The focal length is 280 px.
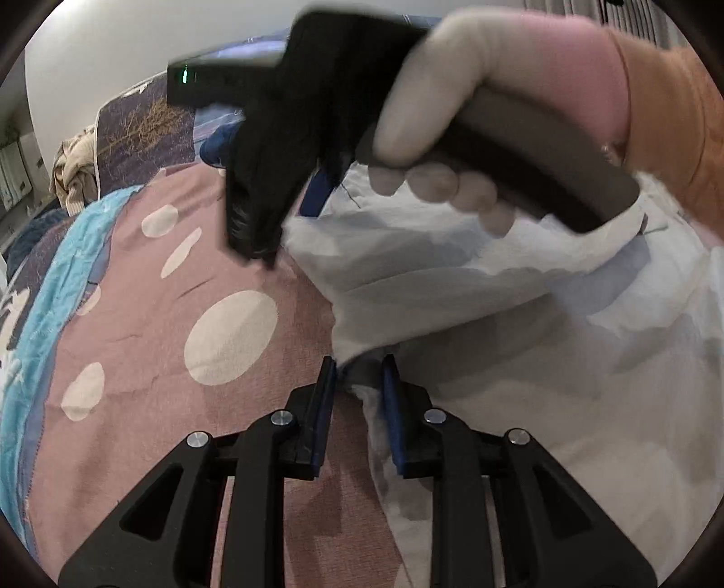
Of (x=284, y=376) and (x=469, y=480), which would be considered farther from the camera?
(x=284, y=376)

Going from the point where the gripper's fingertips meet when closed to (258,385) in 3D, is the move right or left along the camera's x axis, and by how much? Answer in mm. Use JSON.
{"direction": "left", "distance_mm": 48}

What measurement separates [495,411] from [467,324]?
4.4cm

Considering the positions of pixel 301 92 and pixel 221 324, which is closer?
pixel 301 92

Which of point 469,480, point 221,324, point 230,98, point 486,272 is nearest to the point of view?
point 469,480

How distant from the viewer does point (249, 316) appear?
159mm

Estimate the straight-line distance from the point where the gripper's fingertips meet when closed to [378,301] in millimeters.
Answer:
33

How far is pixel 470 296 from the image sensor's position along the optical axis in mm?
126

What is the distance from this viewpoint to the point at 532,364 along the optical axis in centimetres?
10.1

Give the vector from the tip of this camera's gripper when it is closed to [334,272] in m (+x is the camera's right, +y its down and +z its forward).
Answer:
(-0.013, -0.047, 0.020)

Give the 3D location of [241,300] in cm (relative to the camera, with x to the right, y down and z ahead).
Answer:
(-7.6, 0.4, 17.1)

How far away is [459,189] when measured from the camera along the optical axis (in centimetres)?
9.5

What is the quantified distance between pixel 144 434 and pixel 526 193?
0.22 metres

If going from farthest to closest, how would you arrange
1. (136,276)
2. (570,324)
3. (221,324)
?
(136,276), (221,324), (570,324)

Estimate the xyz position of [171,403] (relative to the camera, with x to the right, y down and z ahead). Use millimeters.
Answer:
(-107, 62, 125)

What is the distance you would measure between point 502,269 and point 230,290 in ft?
0.57

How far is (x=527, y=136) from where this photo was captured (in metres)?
0.07

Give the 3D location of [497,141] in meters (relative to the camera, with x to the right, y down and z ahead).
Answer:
(0.045, -0.050, 0.073)

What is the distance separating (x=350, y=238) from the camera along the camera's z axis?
0.591 ft

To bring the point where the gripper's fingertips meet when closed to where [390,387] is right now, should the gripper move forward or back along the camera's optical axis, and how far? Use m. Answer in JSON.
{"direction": "back", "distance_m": 0.035}

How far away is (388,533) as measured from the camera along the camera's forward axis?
0.07 meters

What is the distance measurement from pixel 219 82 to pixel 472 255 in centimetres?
15.1

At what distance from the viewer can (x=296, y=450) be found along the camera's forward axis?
0.224 feet

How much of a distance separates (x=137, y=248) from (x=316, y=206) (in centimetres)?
32.0

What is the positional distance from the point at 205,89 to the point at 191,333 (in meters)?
0.15

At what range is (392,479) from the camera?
8.4 cm

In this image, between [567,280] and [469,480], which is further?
[567,280]
